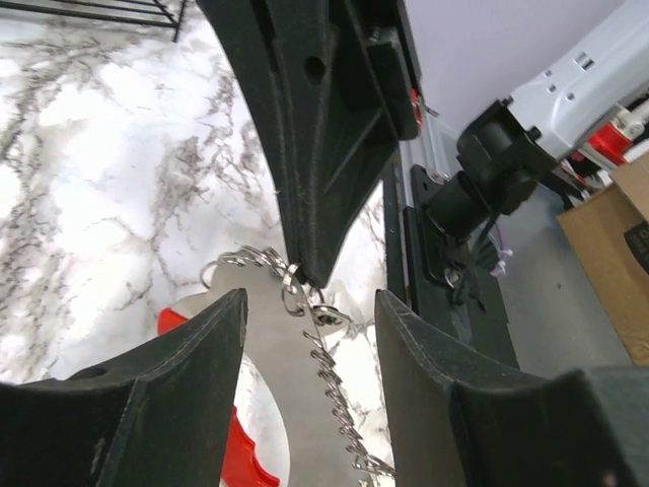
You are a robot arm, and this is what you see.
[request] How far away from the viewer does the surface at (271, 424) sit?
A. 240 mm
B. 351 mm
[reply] A
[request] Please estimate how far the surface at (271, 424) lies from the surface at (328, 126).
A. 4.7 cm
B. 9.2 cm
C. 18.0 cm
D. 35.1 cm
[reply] C
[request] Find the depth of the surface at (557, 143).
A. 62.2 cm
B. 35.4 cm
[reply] B
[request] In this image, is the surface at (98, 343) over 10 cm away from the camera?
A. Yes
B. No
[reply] A
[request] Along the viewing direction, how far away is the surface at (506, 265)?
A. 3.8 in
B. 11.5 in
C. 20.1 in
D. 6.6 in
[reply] C
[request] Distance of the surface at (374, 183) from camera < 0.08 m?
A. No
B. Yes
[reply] A
